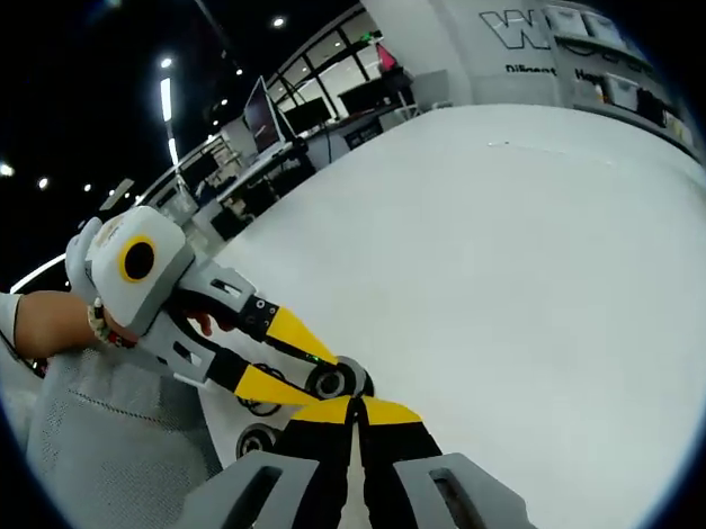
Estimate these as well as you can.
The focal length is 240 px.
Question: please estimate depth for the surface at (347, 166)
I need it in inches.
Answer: 22.2 inches

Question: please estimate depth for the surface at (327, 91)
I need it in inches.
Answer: 127.3 inches

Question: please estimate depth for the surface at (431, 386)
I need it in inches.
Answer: 4.8 inches

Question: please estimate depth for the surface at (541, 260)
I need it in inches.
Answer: 5.8 inches

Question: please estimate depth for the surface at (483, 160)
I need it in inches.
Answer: 12.2 inches

